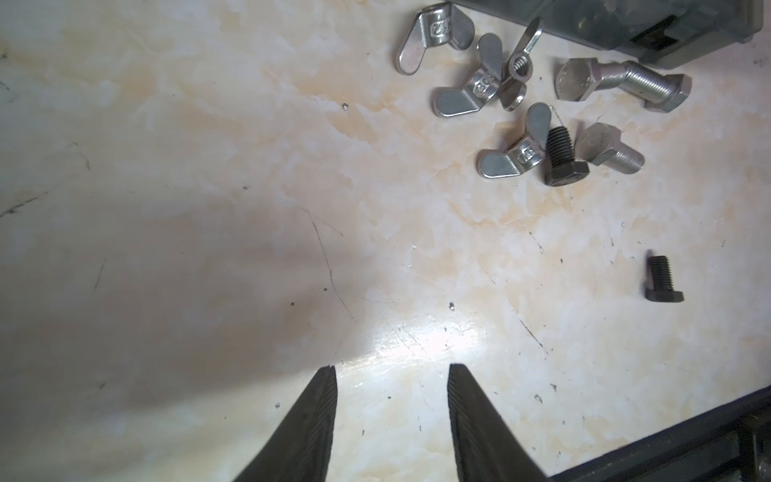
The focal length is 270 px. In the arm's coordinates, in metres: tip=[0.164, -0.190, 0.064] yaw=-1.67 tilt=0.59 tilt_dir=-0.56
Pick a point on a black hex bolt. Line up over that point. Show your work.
Black hex bolt: pixel (662, 293)
Going straight down, the gripper lands at: (358, 337)
Error right in the picture: about 0.230 m
Error up in the picture: about 0.012 m
Picture right, in the arm's axes = (cos(yaw), sin(yaw)) = (cos(-1.67), sin(-1.67)) = (-0.099, -0.995)
Picture up, in the arm's axes = (-sin(yaw), cos(yaw)) = (0.995, -0.099)
Move = error right * picture right + error up * picture up = 0.230 * (-0.099, -0.995) + 0.012 * (0.995, -0.099) = (-0.011, -0.230) m
New position = tip + move = (0.164, -0.190) + (-0.011, -0.230) = (0.153, -0.420) m
Distance to move = sqrt((-0.011)^2 + (-0.230)^2) = 0.230 m
Lined up before the move (within 0.02 m)? 0.230 >= 0.02, so no
